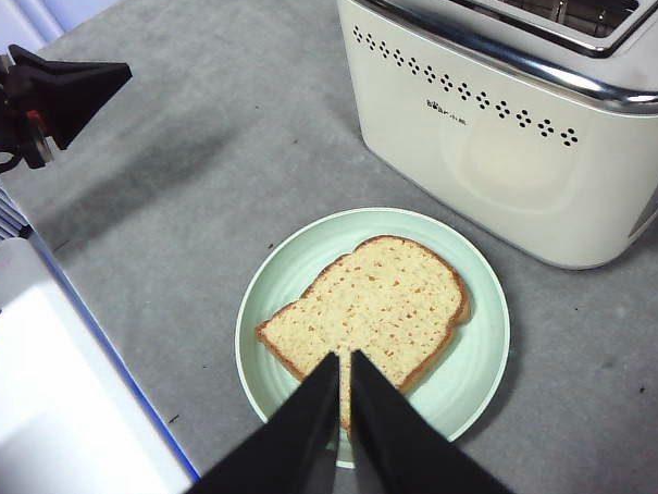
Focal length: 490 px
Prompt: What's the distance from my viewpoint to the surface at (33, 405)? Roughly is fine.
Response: Roughly 0.41 m.

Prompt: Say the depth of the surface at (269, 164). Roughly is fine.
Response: Roughly 0.49 m.

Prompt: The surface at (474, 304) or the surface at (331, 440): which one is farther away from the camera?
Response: The surface at (474, 304).

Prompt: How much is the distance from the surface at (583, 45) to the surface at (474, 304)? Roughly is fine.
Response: Roughly 0.19 m.

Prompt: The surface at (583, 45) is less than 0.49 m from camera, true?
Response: Yes.

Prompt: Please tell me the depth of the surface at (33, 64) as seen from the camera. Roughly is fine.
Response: Roughly 0.40 m.

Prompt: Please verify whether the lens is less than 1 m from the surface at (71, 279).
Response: Yes.

